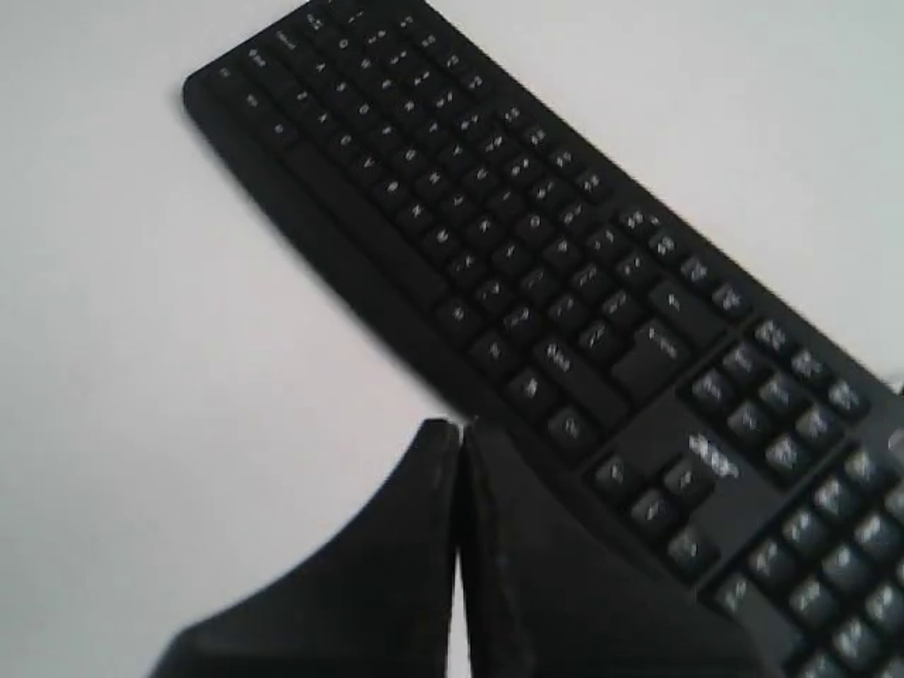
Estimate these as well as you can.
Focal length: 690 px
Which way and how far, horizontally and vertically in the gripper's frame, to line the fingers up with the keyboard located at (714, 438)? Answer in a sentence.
Shift 110 millimeters to the right and 78 millimeters down.
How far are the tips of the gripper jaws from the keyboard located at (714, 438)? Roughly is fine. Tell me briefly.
203 millimeters away.
